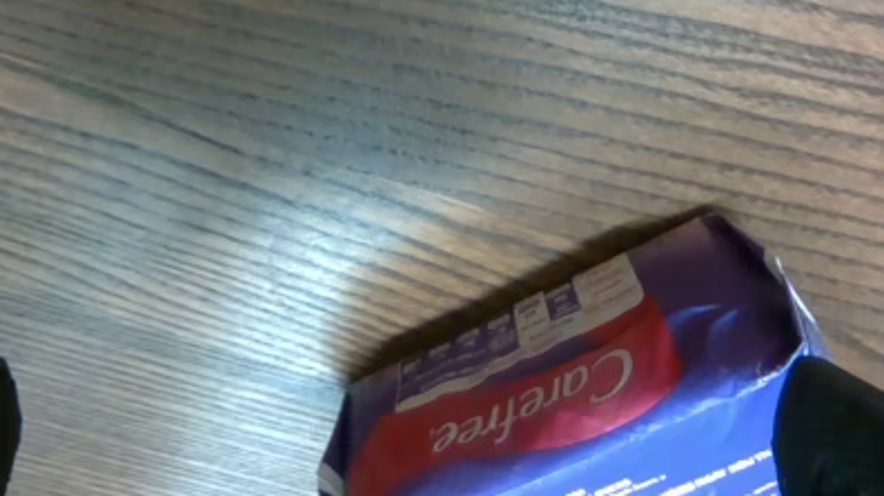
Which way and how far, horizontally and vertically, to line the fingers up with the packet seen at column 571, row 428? 43 millimetres to the right, 58 millimetres down.
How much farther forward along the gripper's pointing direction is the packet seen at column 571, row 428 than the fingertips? 48 millimetres.
